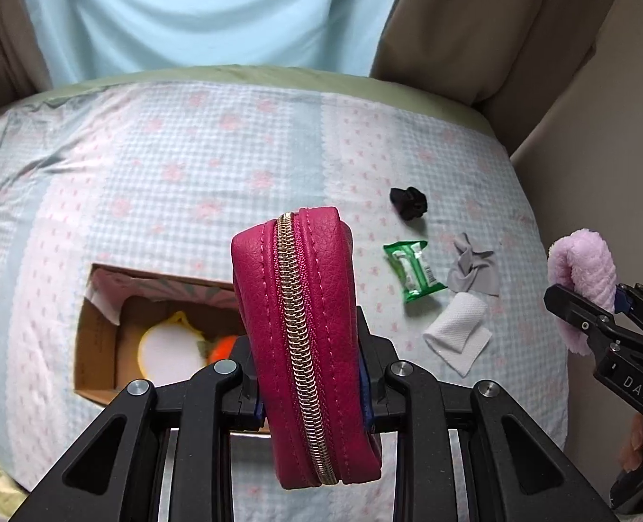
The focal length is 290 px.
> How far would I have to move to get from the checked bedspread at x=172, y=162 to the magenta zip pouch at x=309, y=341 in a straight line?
roughly 0.522 m
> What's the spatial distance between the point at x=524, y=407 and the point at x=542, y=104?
roughly 0.832 m
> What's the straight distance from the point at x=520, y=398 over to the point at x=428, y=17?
The distance is about 0.856 m.
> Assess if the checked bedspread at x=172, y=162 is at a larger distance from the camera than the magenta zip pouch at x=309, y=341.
yes
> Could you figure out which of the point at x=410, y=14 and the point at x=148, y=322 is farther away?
The point at x=410, y=14 is the farther one.
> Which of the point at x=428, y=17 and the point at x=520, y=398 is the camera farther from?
The point at x=428, y=17 is deeper.
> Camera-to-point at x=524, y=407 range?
Around 0.406 m.
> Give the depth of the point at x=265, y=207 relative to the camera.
0.472 m, roughly.
